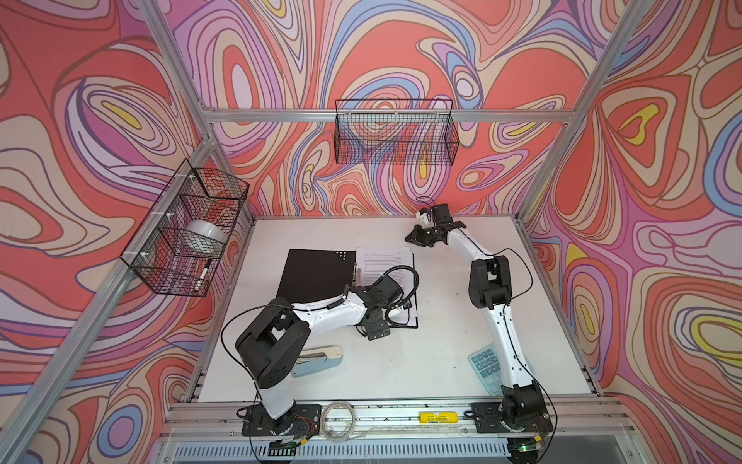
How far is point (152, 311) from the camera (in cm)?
72.3
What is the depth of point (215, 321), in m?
0.97
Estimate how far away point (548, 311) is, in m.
0.96
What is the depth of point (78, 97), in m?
0.54
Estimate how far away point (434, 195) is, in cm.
120.5
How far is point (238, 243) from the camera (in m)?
1.19
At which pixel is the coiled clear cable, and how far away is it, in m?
(324, 428), 0.732 m
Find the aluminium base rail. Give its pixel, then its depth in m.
(581, 418), 0.767 m
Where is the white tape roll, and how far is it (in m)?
(206, 227), 0.754 m
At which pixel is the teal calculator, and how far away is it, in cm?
(485, 361), 83.4 cm
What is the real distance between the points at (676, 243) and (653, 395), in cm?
37.2
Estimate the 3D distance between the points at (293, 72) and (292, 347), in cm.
79.3
